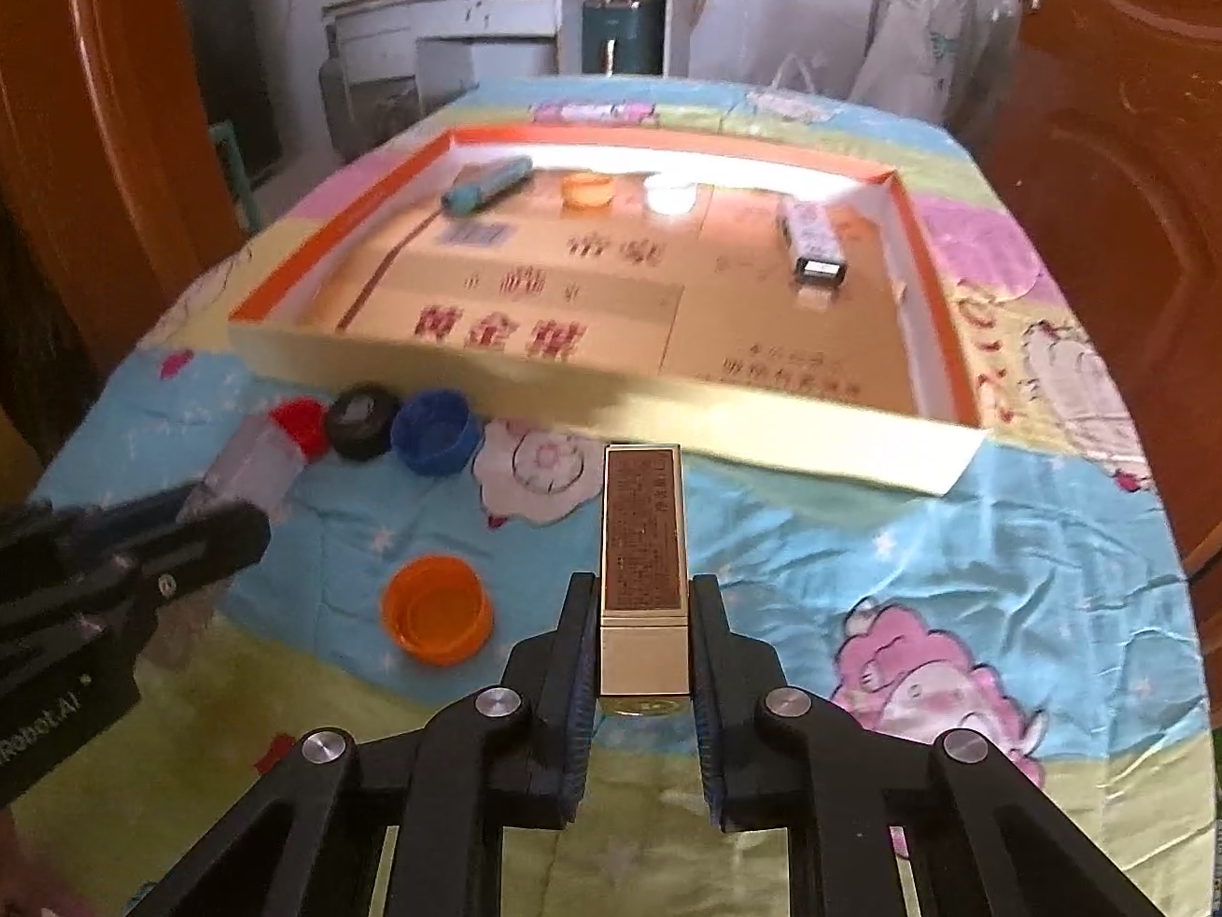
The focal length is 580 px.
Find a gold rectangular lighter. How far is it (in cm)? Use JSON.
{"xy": [646, 575], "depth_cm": 11.2}
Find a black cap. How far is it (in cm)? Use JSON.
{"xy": [360, 419], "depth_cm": 19.0}
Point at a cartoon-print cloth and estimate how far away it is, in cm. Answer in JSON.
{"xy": [1019, 609], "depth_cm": 15.4}
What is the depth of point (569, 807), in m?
0.068
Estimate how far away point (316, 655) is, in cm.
14.2
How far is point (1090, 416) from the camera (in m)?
0.215
